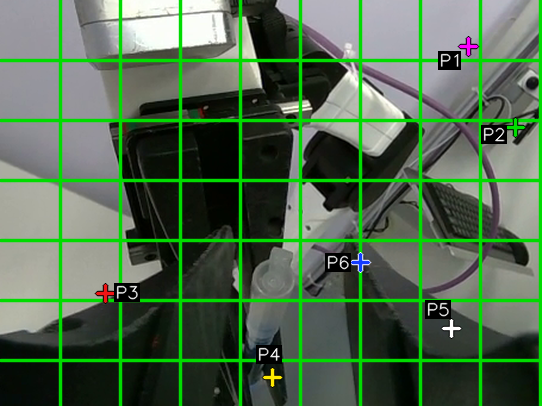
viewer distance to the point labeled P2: 0.76 meters.
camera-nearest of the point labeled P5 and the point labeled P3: The point labeled P5.
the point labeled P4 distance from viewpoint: 0.20 meters.
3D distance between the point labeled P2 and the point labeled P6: 0.77 meters.
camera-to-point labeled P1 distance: 0.86 meters.
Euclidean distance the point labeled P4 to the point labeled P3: 0.56 meters.
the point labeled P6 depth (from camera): 0.12 meters.
